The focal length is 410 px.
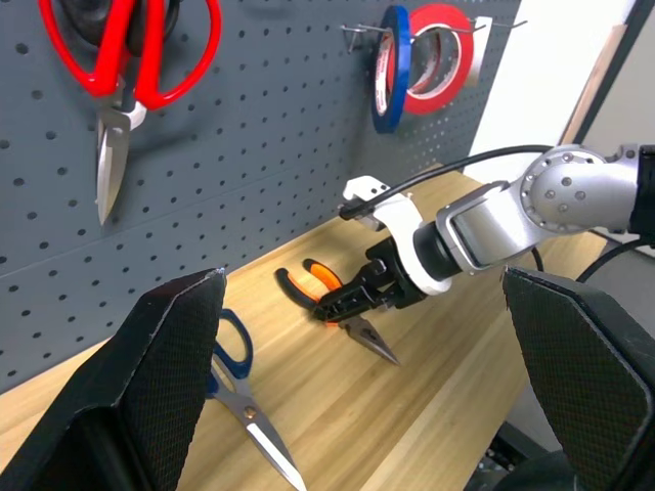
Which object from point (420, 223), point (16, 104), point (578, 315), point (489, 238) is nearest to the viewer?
point (578, 315)

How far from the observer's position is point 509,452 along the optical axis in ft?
2.815

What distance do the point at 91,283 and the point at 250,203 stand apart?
0.521 feet

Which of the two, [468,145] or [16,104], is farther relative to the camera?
[468,145]

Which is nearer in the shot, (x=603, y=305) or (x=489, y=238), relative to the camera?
(x=603, y=305)

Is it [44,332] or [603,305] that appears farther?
[44,332]

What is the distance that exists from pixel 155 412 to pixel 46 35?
240 mm

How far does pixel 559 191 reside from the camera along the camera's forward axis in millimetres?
259

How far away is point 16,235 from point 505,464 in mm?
992

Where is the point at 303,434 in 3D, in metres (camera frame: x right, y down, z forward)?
(-0.018, 0.146, 0.312)

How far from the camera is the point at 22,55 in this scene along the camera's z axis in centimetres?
21.3

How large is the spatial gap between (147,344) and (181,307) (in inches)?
0.51

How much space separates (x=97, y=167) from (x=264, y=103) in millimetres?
156

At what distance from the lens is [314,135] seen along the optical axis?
425mm

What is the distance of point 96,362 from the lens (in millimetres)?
64

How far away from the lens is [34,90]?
22.5cm

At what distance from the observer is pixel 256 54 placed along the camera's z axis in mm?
321

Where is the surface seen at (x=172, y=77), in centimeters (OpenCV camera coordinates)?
(-10.7, -11.9, 27.9)

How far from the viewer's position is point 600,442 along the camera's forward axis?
2.63 inches

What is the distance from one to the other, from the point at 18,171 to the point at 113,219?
72 mm

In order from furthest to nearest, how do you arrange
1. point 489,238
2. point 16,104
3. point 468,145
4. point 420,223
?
point 468,145
point 420,223
point 489,238
point 16,104

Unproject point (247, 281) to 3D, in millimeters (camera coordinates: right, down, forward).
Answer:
(-85, 37, 433)

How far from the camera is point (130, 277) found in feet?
1.131
